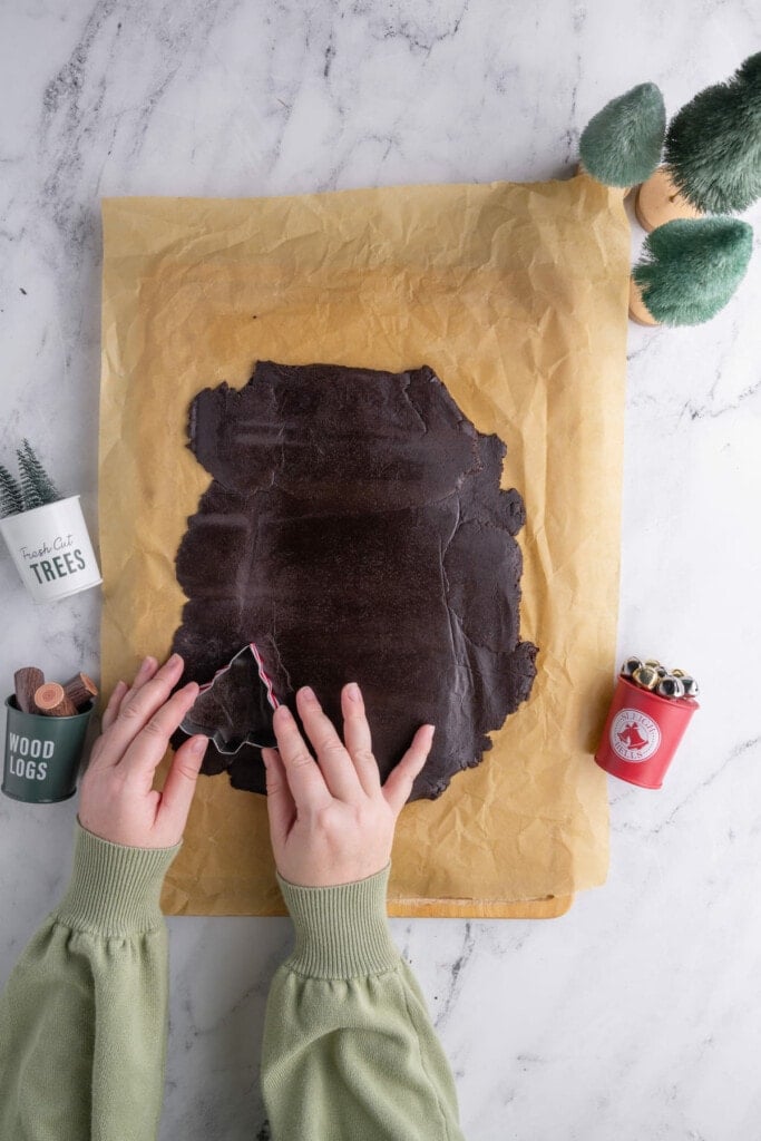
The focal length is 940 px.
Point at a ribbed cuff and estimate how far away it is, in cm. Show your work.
Position in the image: (114, 887)
Edges: (54, 913), (179, 848)
Size in the image = sqrt((179 - 54)^2 + (913 - 848)^2) = 141 px
Real size ≈ 8.7 cm
Distance = focal length * real size / size in the image = 940 * 8.7 / 141 = 58.0 cm
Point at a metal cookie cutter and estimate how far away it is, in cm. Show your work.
Position in the image: (235, 705)
Edges: (217, 750), (259, 653)
Size in the image = sqrt((259 - 217)^2 + (750 - 653)^2) = 106 px
Real size ≈ 6.9 cm
Distance = focal length * real size / size in the image = 940 * 6.9 / 106 = 61.2 cm
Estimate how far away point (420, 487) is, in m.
0.62
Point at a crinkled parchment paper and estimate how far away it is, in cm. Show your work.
Position in the image: (500, 370)
Edges: (334, 198), (483, 912)
Size in the image = sqrt((483 - 334)^2 + (912 - 198)^2) = 729 px
Real size ≈ 47.7 cm
Distance = focal length * real size / size in the image = 940 * 47.7 / 729 = 61.5 cm
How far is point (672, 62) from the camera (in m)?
0.63
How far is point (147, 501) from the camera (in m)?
0.61
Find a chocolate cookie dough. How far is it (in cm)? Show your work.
Position in the image: (358, 559)
Edges: (257, 364), (467, 764)
Size in the image = sqrt((467 - 257)^2 + (764 - 364)^2) = 452 px
Real size ≈ 29.6 cm
Distance = focal length * real size / size in the image = 940 * 29.6 / 452 = 61.6 cm
